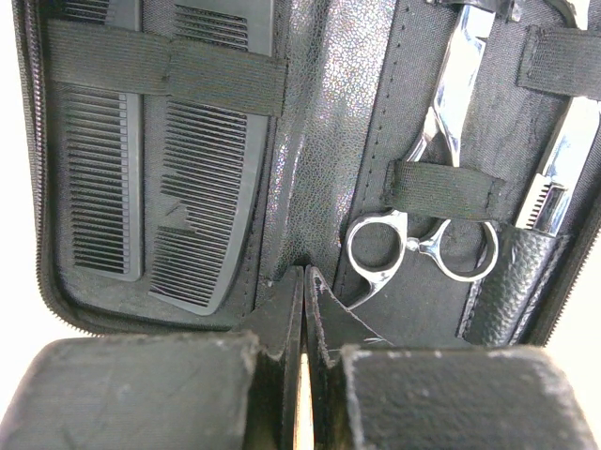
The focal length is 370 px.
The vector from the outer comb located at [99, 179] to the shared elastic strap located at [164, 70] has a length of 5.0 centimeters.
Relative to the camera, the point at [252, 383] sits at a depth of 3.5 centimeters.
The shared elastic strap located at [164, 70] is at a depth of 12.1 centimeters.
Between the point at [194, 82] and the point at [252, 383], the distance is 11.4 centimeters.
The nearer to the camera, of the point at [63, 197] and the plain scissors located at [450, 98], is the plain scissors located at [450, 98].
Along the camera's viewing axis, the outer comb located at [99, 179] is 13.9 centimeters out.
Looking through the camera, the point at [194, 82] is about 12.3 centimeters away.
